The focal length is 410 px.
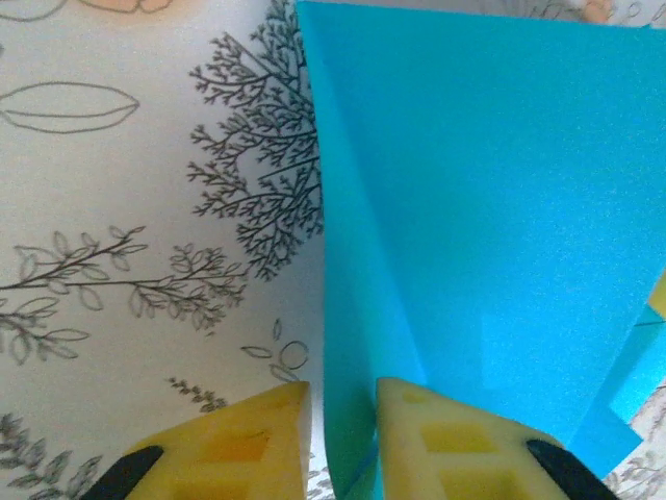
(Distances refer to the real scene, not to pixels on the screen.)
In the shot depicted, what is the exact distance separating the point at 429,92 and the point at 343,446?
85mm

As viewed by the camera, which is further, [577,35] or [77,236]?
[577,35]

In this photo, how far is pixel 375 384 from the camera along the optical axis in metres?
0.101

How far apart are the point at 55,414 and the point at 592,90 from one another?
0.457 feet

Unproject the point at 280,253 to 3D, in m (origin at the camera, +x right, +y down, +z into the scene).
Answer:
(-0.013, 0.001, 0.093)

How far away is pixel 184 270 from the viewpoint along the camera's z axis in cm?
8.3

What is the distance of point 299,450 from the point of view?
6.4 centimetres

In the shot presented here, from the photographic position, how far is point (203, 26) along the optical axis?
0.252ft

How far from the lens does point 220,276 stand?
0.284 ft

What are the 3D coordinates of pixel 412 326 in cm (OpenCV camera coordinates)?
(2.1, 2.1, 11.1)

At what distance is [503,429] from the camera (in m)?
0.067

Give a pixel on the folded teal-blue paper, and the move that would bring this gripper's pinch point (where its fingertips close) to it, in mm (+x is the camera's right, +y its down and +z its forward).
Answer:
(488,199), offset (38, -48, 11)

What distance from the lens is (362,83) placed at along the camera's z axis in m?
0.090

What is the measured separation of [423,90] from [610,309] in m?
0.091

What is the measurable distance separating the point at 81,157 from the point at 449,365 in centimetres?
10.3

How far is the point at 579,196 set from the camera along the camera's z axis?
10.9 centimetres
